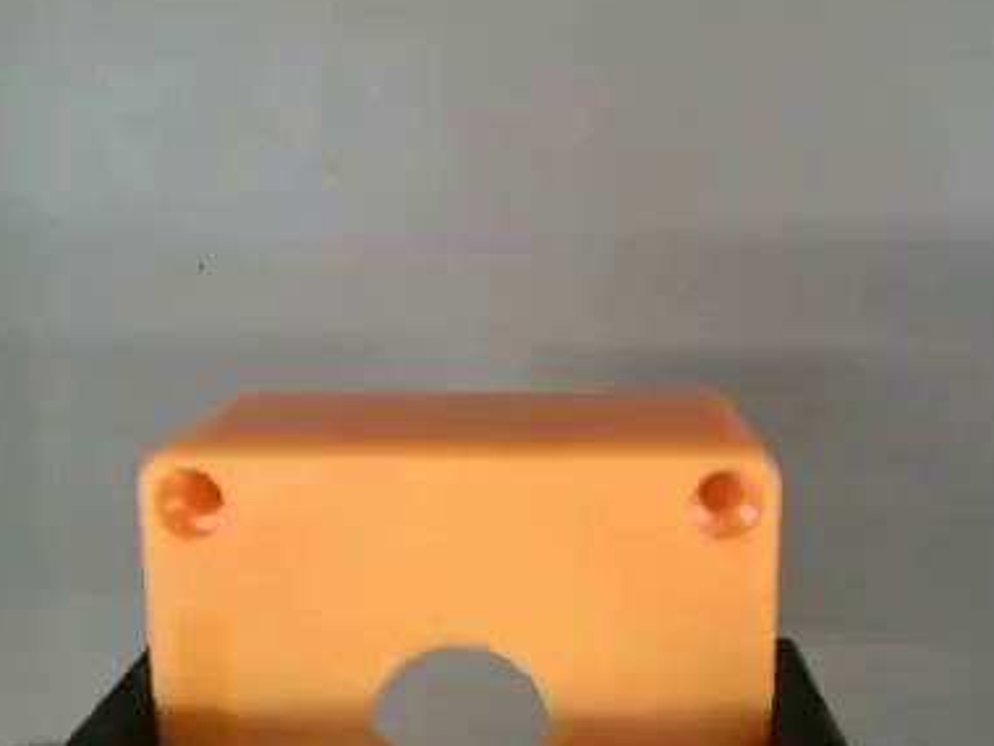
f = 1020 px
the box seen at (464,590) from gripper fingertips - 0.04 m
